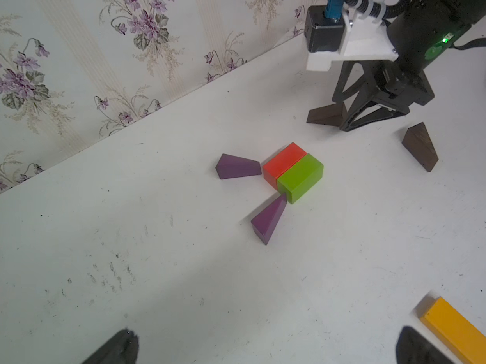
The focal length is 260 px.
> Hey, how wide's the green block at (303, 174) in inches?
1.5
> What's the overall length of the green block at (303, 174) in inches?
2.5
